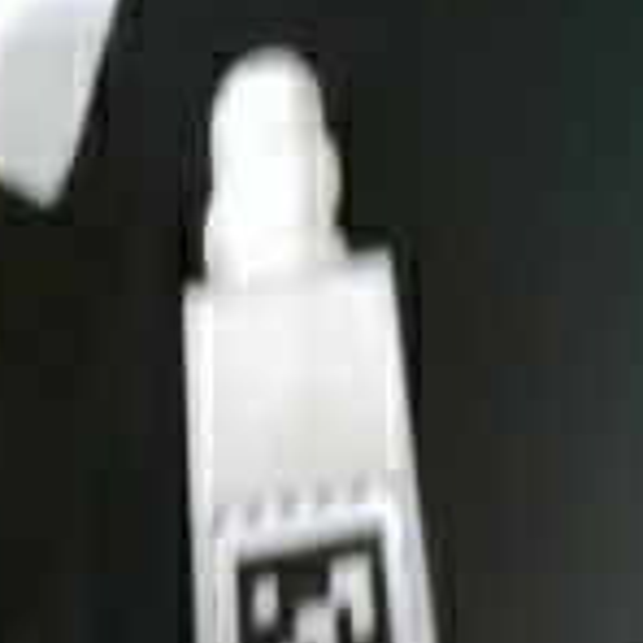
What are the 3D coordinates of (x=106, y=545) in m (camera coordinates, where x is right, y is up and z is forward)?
(-0.038, -0.022, 0.118)

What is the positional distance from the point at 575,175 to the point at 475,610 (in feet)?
0.189

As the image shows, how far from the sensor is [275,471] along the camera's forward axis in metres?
0.092

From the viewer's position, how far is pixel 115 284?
131 mm

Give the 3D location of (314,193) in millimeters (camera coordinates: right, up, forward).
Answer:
(-1, 12, 111)

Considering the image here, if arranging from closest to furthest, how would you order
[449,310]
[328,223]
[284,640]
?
[284,640] → [328,223] → [449,310]

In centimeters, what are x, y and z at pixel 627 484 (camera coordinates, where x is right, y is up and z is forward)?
(5.6, -1.7, 12.9)

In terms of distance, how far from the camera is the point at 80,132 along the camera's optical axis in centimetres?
13.8

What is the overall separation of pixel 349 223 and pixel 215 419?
0.172 ft

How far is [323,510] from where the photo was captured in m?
0.092

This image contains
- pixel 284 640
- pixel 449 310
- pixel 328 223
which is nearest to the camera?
pixel 284 640

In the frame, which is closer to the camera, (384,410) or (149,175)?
(384,410)

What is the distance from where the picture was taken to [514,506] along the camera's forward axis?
0.126 m

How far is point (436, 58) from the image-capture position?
150mm

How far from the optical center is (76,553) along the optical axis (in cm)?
11.7

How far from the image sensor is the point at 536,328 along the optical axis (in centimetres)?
13.6

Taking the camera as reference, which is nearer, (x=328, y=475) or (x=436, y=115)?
(x=328, y=475)

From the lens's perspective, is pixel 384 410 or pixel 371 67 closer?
pixel 384 410

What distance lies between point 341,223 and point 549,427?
1.78 inches

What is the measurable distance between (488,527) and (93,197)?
84 mm

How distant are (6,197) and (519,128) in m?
0.105

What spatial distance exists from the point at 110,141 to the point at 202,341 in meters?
0.054

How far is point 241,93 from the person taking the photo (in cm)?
11.5
